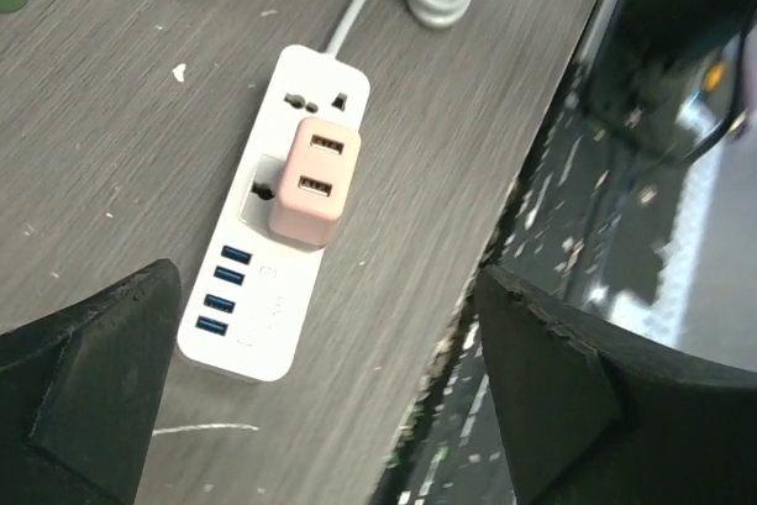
If the image were rotated 180 degrees, which side would the white power strip at 253,283 be on, right or left?
[A] left [B] right
B
If the image were cropped to keep only x < width / 2, would the white power strip at 253,283 be cut out?
[A] no [B] yes
A
